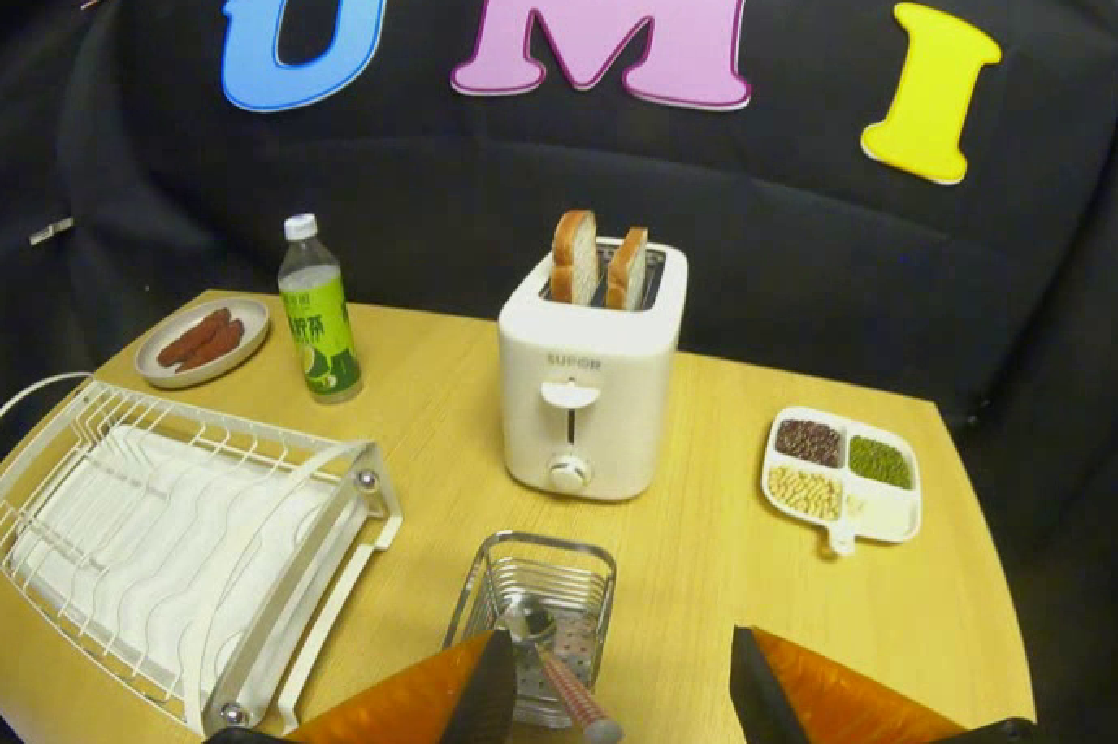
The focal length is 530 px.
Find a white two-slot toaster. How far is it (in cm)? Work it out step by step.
Position in the image: (585, 350)
Opposite edges: (500, 351), (670, 378)
Span in the image = √((670 - 500)² + (378 - 351)²) = 172 px
Actual span ≈ 11.3 cm
Distance from the camera = focal length × actual span / span in the image = 530 × 11.3 / 172 = 34.8 cm
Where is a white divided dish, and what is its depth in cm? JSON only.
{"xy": [858, 509], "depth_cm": 40.1}
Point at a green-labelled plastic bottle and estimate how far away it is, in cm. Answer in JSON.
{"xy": [311, 273], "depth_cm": 37.8}
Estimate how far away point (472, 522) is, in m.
0.380
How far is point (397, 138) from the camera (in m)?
0.518
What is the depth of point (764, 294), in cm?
66.1
